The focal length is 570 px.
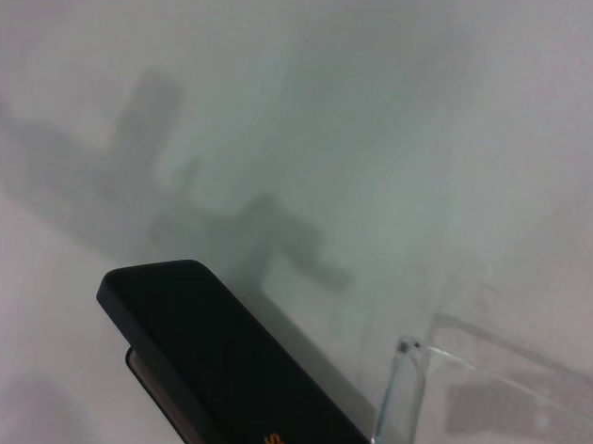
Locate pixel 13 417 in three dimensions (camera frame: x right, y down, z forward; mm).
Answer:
(-198, 137, 404)

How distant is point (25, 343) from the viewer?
1.378 ft

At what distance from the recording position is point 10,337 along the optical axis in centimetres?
42.8

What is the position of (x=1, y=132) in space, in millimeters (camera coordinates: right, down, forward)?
(-259, -79, 509)

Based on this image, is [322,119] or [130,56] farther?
[130,56]

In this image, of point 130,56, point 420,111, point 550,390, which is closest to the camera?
point 550,390

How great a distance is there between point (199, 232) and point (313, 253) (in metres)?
0.087

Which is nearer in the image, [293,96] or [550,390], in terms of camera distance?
[550,390]

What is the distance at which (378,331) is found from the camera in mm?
318

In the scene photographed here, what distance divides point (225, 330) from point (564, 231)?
184 millimetres

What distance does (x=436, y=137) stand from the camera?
342 millimetres

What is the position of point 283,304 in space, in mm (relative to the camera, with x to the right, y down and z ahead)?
(-8, 50, 347)

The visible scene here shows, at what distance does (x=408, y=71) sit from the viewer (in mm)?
364

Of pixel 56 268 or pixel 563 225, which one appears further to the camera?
pixel 56 268

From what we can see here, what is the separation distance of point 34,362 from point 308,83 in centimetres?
27.7

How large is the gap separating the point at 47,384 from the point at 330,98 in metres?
0.277

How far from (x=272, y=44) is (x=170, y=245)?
162mm

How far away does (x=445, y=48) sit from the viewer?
1.180 ft

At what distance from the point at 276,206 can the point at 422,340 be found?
0.127m

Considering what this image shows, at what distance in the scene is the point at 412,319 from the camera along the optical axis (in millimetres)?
313

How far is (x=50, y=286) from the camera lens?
427mm

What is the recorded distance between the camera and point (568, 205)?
0.987 feet

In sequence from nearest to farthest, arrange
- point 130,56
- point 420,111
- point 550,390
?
point 550,390
point 420,111
point 130,56
